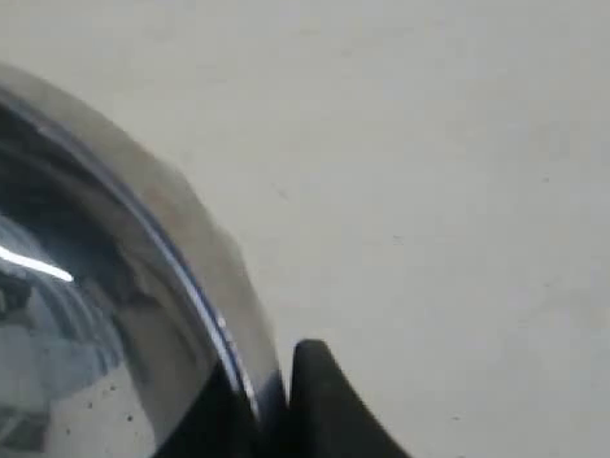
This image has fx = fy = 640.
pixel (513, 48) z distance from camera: 23 cm.
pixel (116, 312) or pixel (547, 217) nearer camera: Pixel (116, 312).
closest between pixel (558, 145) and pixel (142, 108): Pixel (558, 145).
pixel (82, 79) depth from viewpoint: 28 cm.
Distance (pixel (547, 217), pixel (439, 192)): 4 cm.
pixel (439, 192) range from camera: 24 cm.
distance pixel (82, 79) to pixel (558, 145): 20 cm.
